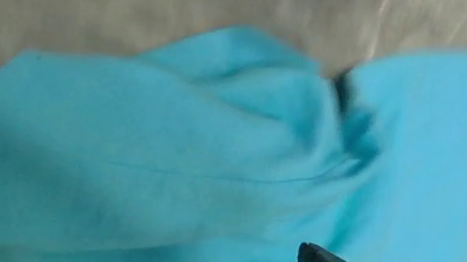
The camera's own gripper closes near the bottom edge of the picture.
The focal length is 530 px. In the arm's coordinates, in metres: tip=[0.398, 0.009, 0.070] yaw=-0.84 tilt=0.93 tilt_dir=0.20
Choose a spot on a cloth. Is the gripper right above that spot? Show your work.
Cloth: pixel (145, 192)
Spot straight below the gripper: (76, 226)
Offset right in the picture ~ 0.028 m
Offset up in the picture ~ 0.011 m
Picture right, in the arm's axes = (cos(yaw), sin(yaw)) = (cos(-0.84), sin(-0.84)) = (0.667, -0.745)
Picture up, in the arm's axes = (-sin(yaw), cos(yaw)) = (0.745, 0.667)
Move = offset right * picture right + offset up * picture up = 0.028 * (0.667, -0.745) + 0.011 * (0.745, 0.667) = (0.027, -0.014) m
New position = tip + move = (0.398, 0.009) + (0.027, -0.014) = (0.425, -0.005) m
Length of the move = sqrt(0.027**2 + (-0.014)**2) = 0.030 m
Lined up (within 0.02 m)? 0.030 >= 0.02, so no
